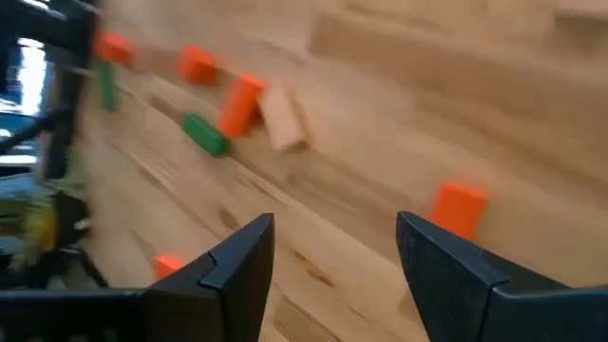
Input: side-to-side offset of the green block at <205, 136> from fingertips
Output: 12.9 centimeters to the left
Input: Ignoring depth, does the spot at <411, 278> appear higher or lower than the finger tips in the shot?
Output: lower
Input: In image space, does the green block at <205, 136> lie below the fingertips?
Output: no
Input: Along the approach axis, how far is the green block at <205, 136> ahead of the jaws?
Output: ~24.7 centimeters
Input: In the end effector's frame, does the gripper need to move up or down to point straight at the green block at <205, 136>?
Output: down
